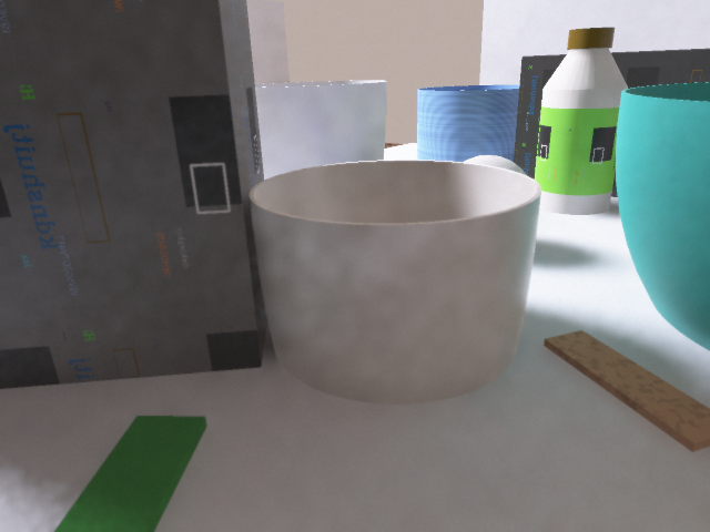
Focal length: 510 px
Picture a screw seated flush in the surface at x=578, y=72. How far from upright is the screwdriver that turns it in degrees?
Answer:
approx. 58 degrees
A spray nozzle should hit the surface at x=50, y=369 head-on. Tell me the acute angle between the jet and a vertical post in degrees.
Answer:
approx. 90 degrees
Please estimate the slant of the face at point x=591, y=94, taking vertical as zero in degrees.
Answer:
approx. 1 degree
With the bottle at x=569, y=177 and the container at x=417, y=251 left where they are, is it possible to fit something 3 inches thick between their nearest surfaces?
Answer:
yes
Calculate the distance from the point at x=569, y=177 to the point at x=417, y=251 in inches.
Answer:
approx. 11 inches
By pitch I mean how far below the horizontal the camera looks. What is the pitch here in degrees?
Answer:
approx. 21 degrees
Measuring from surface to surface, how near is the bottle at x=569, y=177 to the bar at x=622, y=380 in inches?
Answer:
approx. 8 inches
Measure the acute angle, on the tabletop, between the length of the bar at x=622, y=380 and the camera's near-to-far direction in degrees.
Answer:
approx. 19 degrees
